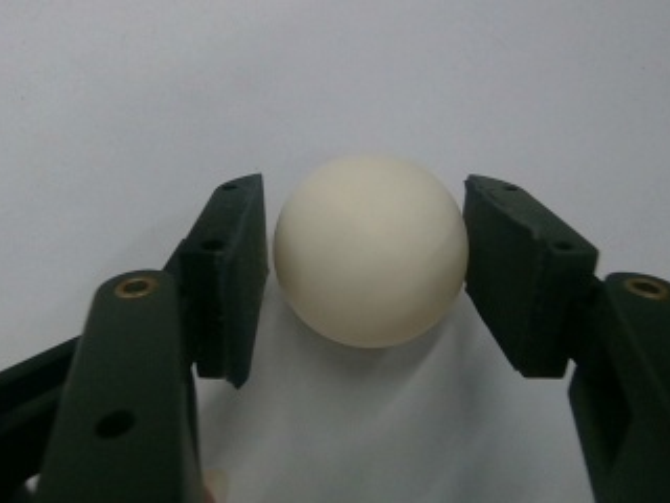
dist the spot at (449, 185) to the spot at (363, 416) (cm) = 6.6
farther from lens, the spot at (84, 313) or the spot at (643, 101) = spot at (643, 101)
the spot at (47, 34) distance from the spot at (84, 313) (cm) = 9.1
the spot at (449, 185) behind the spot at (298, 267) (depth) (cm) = 4.5
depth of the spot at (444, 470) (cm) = 9.7
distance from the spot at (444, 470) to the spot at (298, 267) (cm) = 5.6
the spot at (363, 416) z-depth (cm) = 10.1
